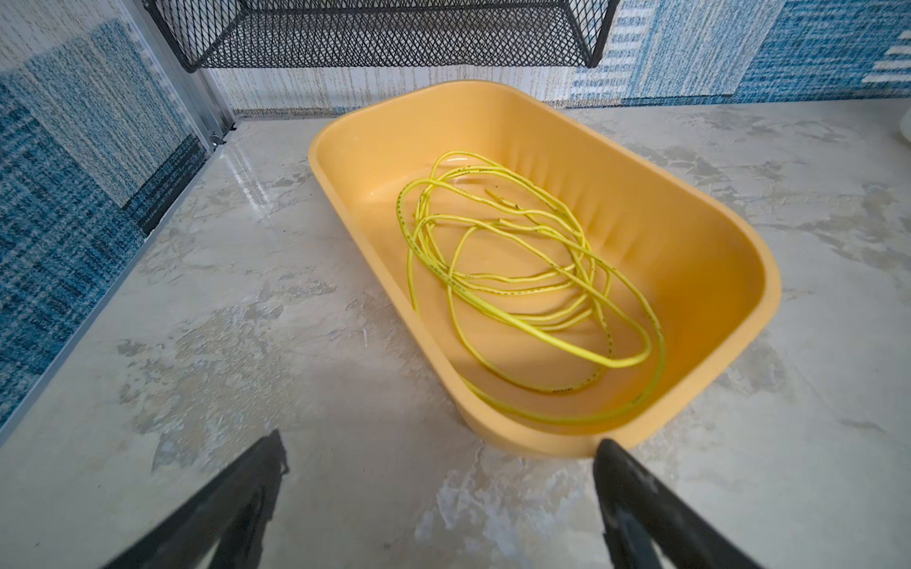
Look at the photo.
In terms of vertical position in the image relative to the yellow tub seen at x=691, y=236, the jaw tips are further down.
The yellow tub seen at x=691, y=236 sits 16.9 cm from the camera.
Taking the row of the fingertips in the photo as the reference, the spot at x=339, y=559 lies below it.
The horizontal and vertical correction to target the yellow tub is 13.7 cm right and 2.9 cm up.
